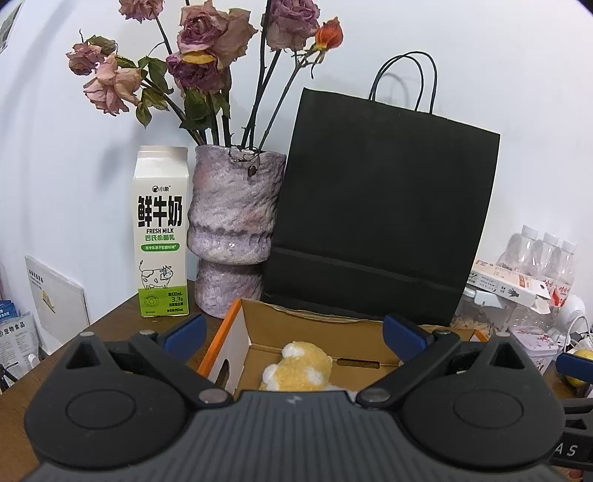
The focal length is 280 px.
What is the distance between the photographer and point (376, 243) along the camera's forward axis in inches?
12.66

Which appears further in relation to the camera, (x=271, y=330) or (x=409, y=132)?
(x=271, y=330)

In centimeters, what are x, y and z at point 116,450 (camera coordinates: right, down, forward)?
(-3.5, 4.0, 3.4)

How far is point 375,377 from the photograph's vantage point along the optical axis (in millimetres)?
314

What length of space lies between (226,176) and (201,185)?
39 mm

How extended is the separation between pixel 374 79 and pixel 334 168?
175 millimetres

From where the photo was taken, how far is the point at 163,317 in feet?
1.19

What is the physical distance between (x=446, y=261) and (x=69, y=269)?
907 mm

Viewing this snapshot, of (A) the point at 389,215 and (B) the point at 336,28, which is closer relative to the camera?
(B) the point at 336,28

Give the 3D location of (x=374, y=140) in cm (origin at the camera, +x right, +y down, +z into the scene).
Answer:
(9.1, -12.3, 29.5)

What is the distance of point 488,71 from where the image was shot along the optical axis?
1.019 ft

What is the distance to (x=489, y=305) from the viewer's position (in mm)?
303

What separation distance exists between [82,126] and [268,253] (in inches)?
23.24

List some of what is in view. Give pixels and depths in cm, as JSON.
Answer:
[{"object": "whole milk carton", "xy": [161, 230], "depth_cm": 32.6}, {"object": "toy", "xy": [300, 367], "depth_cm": 24.0}, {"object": "desk", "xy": [111, 326], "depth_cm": 31.1}]

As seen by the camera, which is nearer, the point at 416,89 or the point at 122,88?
the point at 122,88

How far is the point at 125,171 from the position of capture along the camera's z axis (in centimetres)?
49.0

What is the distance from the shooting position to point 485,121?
340 millimetres

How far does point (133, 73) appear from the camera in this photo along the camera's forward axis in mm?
229
